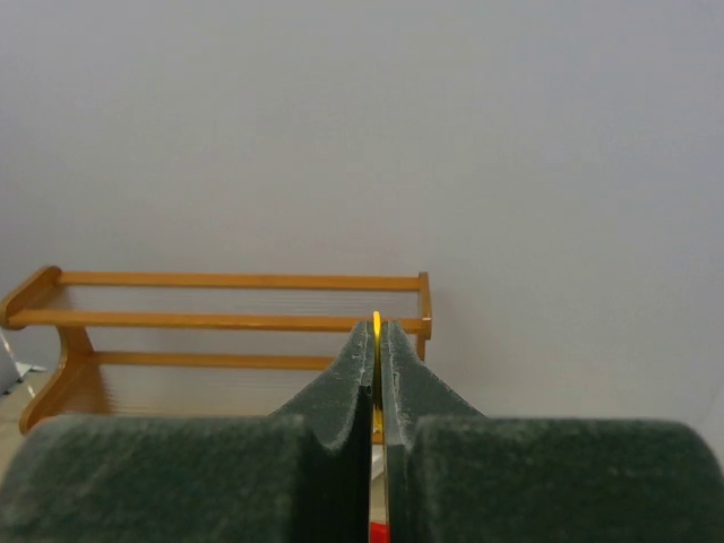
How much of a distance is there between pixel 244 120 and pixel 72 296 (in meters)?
0.34

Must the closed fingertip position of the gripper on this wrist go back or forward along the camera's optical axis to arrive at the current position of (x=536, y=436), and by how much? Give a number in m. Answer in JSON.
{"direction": "back", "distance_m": 0.116}

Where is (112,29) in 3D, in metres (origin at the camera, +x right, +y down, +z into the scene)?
(-0.285, -0.277, 0.574)

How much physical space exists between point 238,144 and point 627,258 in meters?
0.51

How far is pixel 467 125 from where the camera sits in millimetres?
553

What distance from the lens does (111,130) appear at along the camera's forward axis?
0.64m

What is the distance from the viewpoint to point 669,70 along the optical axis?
48.8 cm

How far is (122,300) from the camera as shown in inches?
27.38

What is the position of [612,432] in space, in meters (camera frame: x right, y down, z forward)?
(0.017, 0.011, 0.033)

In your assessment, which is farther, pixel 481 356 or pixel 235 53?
pixel 481 356

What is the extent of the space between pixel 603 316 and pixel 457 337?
7.92 inches

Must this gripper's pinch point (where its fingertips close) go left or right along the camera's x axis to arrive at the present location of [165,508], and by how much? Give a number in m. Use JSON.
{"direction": "left", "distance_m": 0.017}

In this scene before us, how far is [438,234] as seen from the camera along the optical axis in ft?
2.08

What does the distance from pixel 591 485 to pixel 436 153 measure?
57.2 centimetres

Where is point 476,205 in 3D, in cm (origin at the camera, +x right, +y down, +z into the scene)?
(14.2, -8.1, 60.1)

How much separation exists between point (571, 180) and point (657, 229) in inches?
4.94

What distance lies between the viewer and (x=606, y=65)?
0.50 metres

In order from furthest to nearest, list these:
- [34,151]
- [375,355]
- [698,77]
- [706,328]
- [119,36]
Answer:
1. [34,151]
2. [706,328]
3. [119,36]
4. [698,77]
5. [375,355]

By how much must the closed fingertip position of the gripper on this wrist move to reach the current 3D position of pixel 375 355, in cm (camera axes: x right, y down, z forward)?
(-0.2, 0.1, -3.8)

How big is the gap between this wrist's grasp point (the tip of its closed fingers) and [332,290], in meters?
0.47

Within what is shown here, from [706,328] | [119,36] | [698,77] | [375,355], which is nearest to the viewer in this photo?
[375,355]

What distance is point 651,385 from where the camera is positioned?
69.4 cm

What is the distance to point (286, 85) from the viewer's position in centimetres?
56.8

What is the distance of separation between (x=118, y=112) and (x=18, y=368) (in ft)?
1.99

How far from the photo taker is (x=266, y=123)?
0.60m

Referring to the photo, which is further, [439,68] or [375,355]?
[439,68]

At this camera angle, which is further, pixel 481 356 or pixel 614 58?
pixel 481 356
